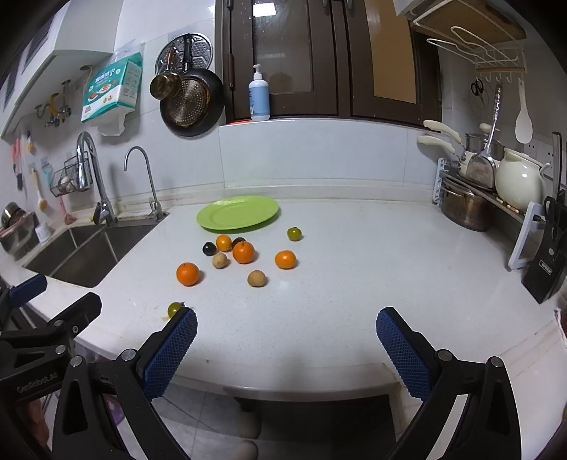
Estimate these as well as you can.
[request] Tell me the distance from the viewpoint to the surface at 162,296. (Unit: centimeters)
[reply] 31.5
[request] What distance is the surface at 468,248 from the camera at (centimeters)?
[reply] 39.3
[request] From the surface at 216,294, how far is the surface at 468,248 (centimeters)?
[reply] 55.7
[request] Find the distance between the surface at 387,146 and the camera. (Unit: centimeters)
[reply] 57.8
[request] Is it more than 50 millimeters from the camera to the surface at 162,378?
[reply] yes
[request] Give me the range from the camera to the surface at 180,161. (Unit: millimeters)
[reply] 638
